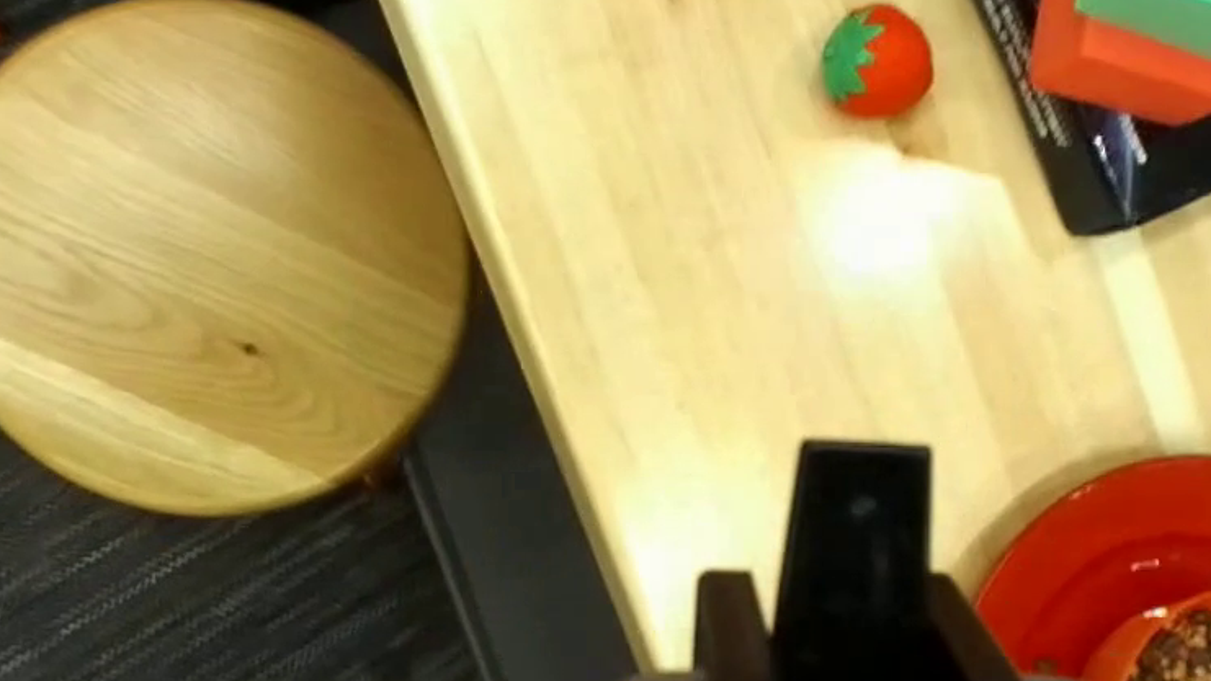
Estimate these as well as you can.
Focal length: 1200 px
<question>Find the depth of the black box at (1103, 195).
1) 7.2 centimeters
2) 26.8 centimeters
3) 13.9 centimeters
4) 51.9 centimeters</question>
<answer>4</answer>
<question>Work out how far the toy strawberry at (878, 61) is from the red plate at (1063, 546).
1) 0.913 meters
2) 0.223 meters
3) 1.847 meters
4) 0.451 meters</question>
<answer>2</answer>
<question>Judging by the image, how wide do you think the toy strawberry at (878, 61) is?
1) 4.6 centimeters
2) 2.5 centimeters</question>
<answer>1</answer>
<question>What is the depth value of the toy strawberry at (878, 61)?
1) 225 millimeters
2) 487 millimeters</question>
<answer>2</answer>
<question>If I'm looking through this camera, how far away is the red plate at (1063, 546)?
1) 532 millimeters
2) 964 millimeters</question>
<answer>1</answer>
